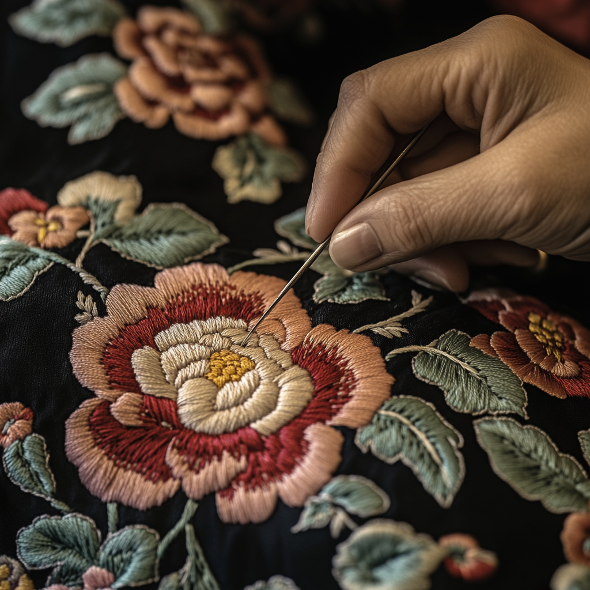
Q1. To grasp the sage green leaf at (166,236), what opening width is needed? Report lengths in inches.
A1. Around 0.6 inches across.

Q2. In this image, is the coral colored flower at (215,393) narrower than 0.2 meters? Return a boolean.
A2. true

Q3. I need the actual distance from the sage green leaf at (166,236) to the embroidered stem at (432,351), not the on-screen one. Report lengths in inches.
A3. The distance is about 3.0 inches.

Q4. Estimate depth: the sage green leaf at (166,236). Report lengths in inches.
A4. Somewhere near 8.5 inches.

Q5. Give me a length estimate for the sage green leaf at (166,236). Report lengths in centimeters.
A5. Estimated 3.2 centimeters.

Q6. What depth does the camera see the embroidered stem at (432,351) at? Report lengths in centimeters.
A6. Somewhere near 18.9 centimeters.

